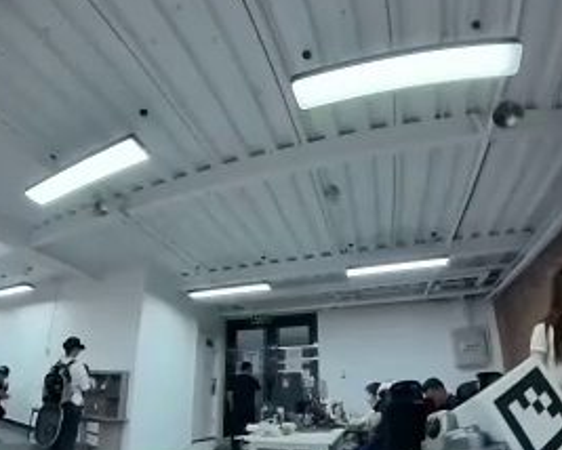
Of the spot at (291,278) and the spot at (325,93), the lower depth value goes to the spot at (325,93).
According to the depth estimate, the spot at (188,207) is 11.0 ft from the camera.
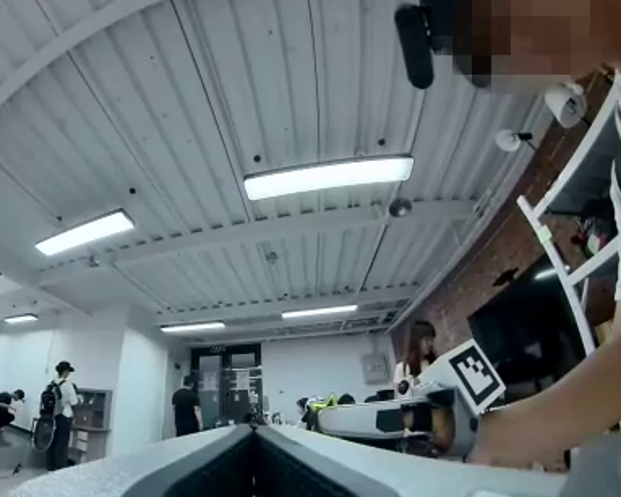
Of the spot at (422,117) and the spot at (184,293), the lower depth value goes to the spot at (422,117).
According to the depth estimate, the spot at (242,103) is 5.6 ft from the camera.
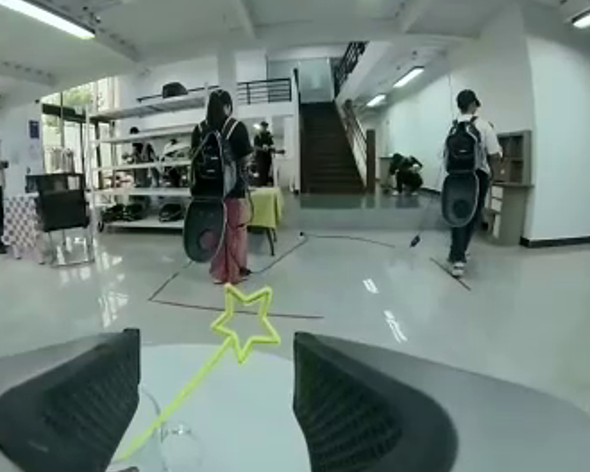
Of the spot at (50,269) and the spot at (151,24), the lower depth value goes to the spot at (50,269).
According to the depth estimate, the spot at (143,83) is 14.6 ft from the camera.
